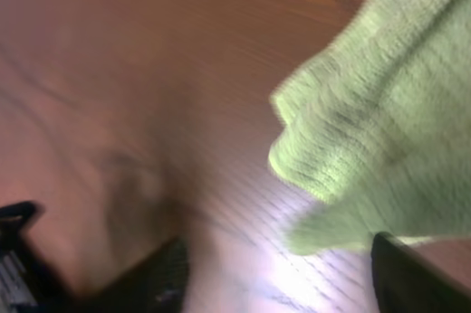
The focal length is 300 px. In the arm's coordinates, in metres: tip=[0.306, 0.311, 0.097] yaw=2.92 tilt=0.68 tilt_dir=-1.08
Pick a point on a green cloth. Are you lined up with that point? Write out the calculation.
Green cloth: pixel (420, 142)
Going straight down, the gripper lands at: (350, 214)
Error right in the picture ≈ 0.041 m
Error up in the picture ≈ 0.043 m
Picture right, in the arm's axes = (cos(yaw), sin(yaw)) = (cos(2.92), sin(2.92)) = (-0.976, 0.220)
Picture up, in the arm's axes = (-sin(yaw), cos(yaw)) = (-0.220, -0.976)
Move = error right × picture right + error up × picture up = 0.041 × (-0.976, 0.220) + 0.043 × (-0.220, -0.976) = (-0.049, -0.033) m
Target = tip + move = (0.306, 0.311) + (-0.049, -0.033) = (0.257, 0.278) m
Distance to move = √((-0.049)² + (-0.033)²) = 0.059 m
Lined up (within 0.02 m)? 0.059 ≥ 0.02, so no
